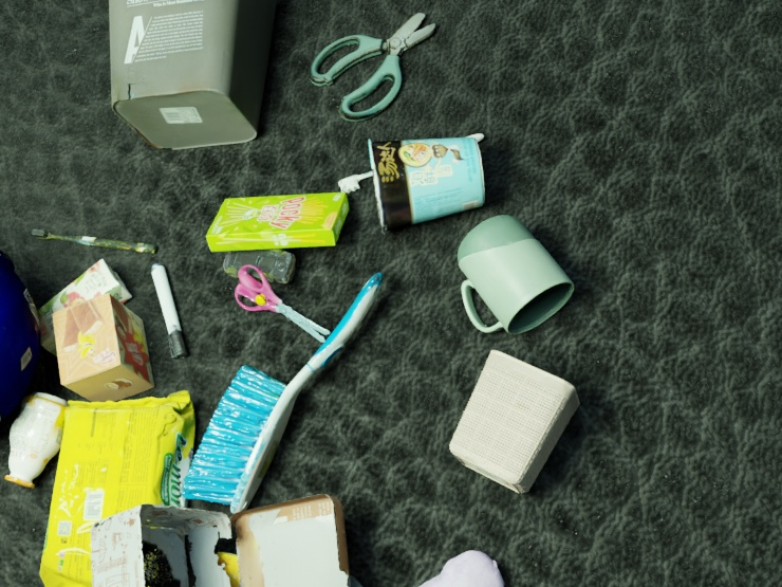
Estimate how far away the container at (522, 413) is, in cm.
96.9
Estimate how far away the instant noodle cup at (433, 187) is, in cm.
109.4
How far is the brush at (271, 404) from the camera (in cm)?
107.4
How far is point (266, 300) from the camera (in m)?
1.11
